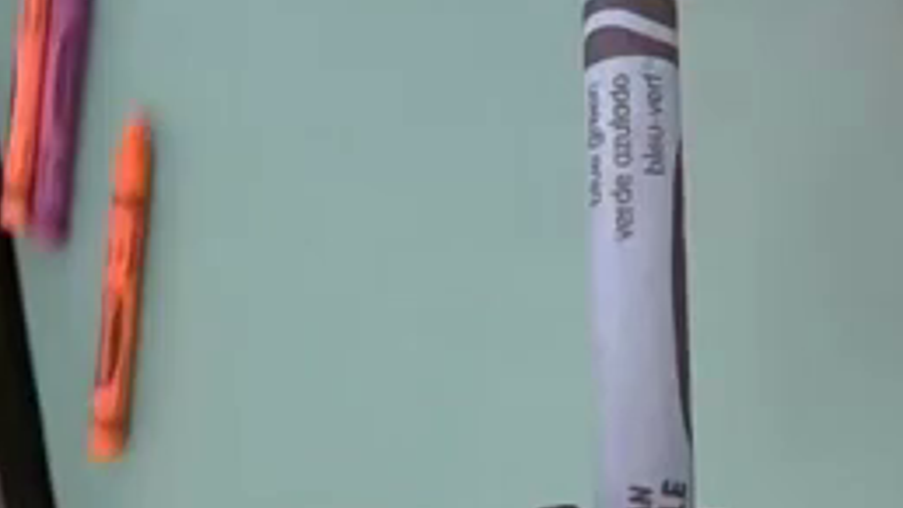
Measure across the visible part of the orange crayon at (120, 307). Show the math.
Physical size ≈ 9.2 cm
Endpoints: (107, 461), (138, 112)
Size in the image = √((138 − 107)² + (461 − 112)²) = 350 px
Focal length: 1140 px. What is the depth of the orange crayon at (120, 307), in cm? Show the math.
Depth = focal length × physical size / size in the image = 1140 × 9.2 / 350 = 30.0 cm
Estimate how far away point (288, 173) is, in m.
0.267
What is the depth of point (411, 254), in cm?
25.9
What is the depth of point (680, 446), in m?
0.093
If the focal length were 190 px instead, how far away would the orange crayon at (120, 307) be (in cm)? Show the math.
Depth = focal length × physical size / size in the image = 190 × 9.2 / 350 = 5.0 cm
